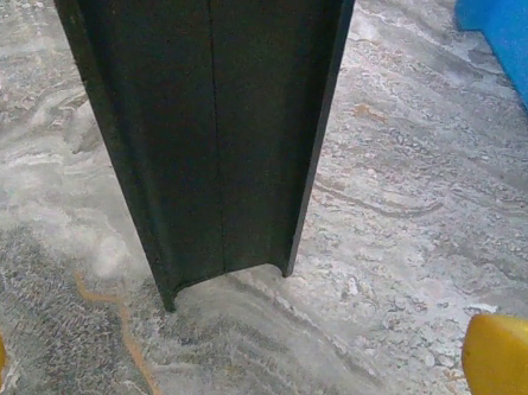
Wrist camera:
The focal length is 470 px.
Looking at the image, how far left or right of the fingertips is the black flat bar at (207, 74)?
0.4 cm left
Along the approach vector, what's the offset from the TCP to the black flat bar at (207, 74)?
1.1 cm
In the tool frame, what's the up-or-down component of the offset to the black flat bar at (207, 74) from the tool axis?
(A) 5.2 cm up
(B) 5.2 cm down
(A) 5.2 cm up
